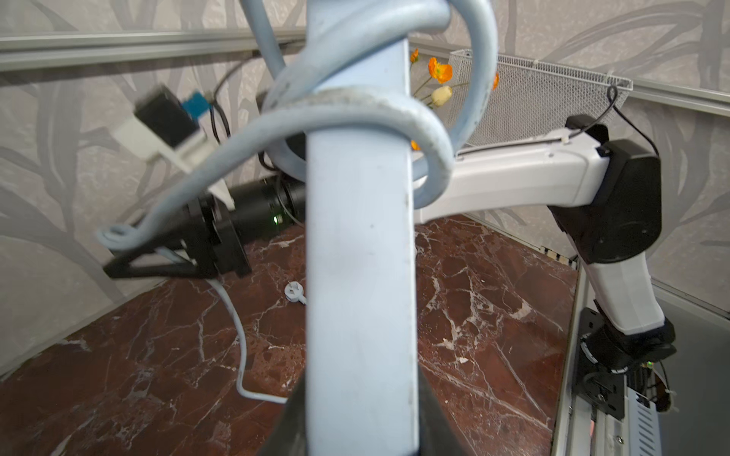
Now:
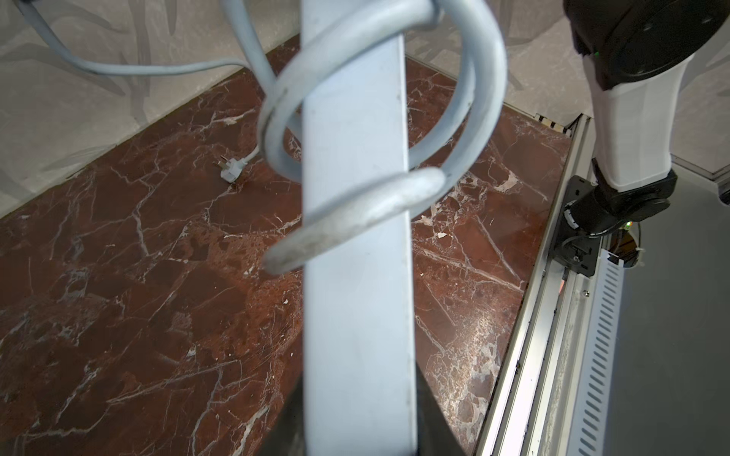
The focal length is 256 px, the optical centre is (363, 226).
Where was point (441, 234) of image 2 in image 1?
[463, 359]
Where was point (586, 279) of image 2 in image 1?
[617, 423]
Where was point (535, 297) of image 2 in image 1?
[566, 438]
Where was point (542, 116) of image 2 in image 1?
[547, 249]
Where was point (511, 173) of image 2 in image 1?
[524, 302]
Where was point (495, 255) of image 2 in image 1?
[517, 386]
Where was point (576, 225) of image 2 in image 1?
[595, 359]
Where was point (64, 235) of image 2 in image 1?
[141, 336]
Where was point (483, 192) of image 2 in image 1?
[499, 319]
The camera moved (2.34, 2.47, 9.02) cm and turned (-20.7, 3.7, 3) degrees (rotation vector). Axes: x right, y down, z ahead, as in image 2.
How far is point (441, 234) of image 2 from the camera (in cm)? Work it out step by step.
Match in image 1: (463, 359)
Lens distortion: small, but non-square pixels can throw off triangulation
Depth ≈ 43.6 cm
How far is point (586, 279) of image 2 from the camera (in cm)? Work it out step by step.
Match in image 1: (617, 423)
Lens distortion: small, but non-square pixels can throw off triangulation
Depth ≈ 41.7 cm
